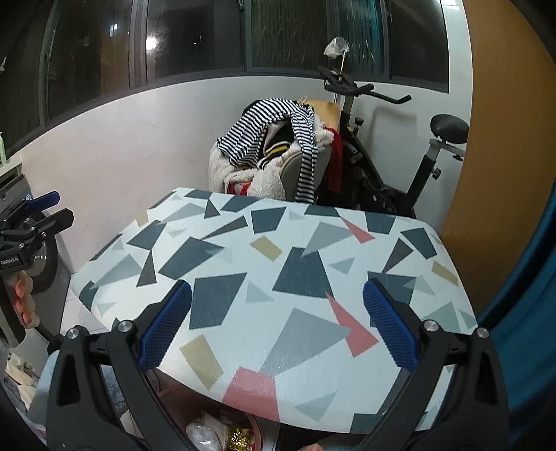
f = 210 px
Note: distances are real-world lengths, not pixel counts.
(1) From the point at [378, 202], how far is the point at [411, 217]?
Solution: 0.265 meters
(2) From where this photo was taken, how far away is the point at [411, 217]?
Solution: 0.952 meters
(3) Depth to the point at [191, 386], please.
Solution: 0.233 meters
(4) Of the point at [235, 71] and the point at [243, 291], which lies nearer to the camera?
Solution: the point at [243, 291]
